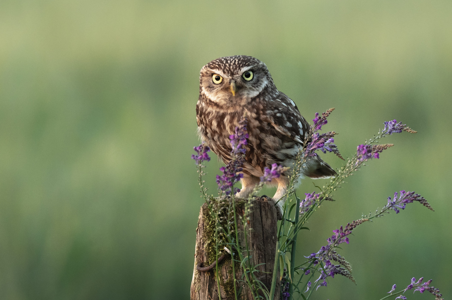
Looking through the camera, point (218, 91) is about 80.0 cm away.
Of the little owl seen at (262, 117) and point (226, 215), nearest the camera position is point (226, 215).
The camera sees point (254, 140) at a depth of 79.6 cm.
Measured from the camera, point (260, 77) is 81.5 cm away.
